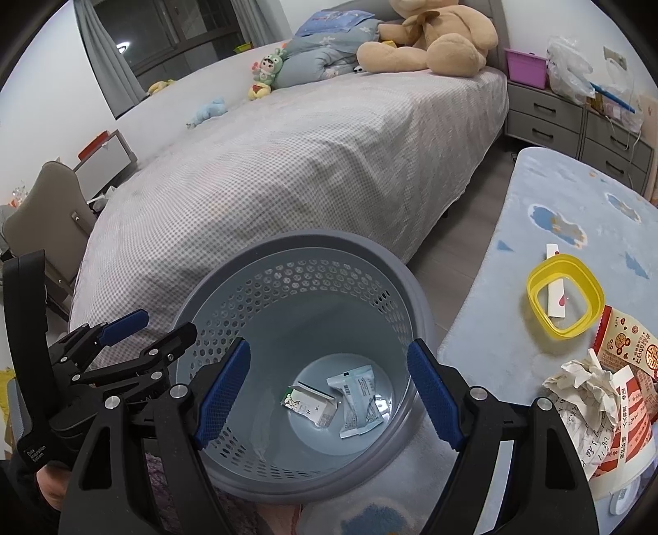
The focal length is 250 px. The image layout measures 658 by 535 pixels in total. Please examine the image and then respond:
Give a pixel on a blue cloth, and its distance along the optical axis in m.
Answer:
(535, 231), 0.212 m

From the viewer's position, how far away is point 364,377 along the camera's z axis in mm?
375

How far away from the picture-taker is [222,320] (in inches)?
11.72

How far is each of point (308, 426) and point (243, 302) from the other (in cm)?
23.4

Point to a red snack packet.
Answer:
(633, 350)

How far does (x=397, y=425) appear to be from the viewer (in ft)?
0.43

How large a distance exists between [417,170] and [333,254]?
38.3cm

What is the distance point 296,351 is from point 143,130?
1628 millimetres

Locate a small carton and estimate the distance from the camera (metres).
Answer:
(313, 405), 0.370 metres

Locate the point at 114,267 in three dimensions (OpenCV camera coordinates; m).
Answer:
(-0.318, -0.013, 0.274)

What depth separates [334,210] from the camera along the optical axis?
414mm

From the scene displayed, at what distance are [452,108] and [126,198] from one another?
3.269ft

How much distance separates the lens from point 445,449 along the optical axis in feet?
0.41

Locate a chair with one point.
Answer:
[49, 206]

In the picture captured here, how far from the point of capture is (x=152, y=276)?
0.27 m

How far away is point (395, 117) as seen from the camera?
41.8cm

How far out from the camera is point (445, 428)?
6.9 cm

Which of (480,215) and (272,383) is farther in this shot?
(480,215)

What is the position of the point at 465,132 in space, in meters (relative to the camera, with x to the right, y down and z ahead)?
(0.427, -0.449, 0.615)

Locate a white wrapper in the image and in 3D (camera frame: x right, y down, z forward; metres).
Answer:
(358, 399), at (0.044, 0.188, 0.351)

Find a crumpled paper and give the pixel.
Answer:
(584, 379)

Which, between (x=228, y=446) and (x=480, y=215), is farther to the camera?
(x=480, y=215)

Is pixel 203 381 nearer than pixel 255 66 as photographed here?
Yes
